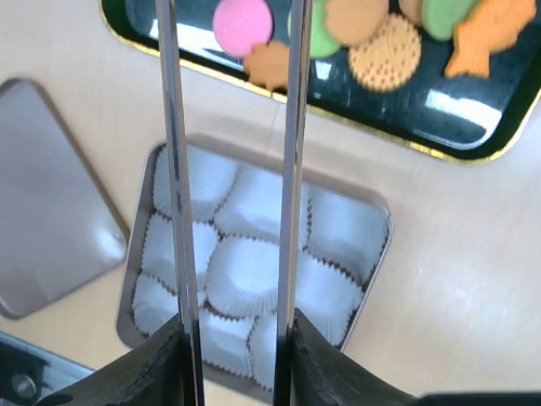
Is the pixel column number of the orange shaped cookie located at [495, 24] higher than that of the image's centre column?
yes
If this image were projected onto a see-through screen, is the orange shaped cookie on the right or left for viewers behind the screen?
left
If the arm reached for the image centre instead of the black tray located at [461, 118], which way would it be off from the black tray located at [461, 118], left or right?
left
